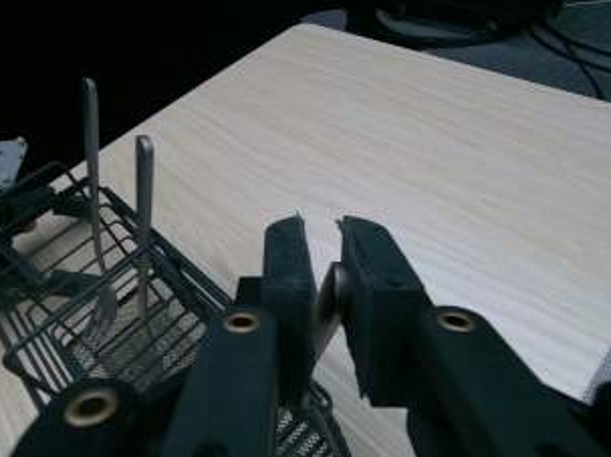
From where this photo was taken, how far away is the basket near (57, 284)? Roughly is fine.
332 millimetres or so.

Say which is more distant from the camera: the point at (208, 349) or the point at (245, 272).
The point at (245, 272) sits farther back.

Please give distance of the basket near (57, 284) from the point at (482, 17). Roughly is fine.
Approximately 1716 millimetres.

how far away is the point at (482, 17) from the camera in this shot
Roughly is fine.
I'd say 1597 millimetres.

camera to the point at (438, 160) distance pls
Roughly is fine.
Approximately 403 millimetres.

